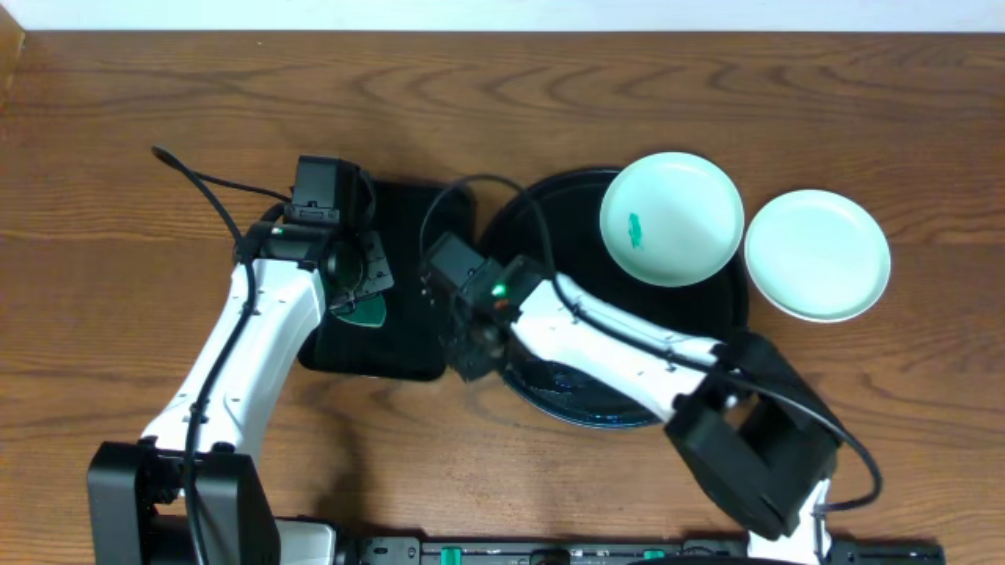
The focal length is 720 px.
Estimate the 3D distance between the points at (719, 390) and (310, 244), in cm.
33.4
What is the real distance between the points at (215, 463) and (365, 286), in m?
0.357
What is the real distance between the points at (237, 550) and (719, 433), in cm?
30.4
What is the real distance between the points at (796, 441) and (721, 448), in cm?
6.5
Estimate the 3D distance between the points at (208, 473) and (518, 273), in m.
0.313
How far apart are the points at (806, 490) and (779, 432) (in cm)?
4.3
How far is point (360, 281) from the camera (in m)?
0.731
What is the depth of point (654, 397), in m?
0.498
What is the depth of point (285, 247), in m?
0.574
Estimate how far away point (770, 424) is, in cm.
49.9
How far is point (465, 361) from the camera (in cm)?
78.6
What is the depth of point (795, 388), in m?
0.484
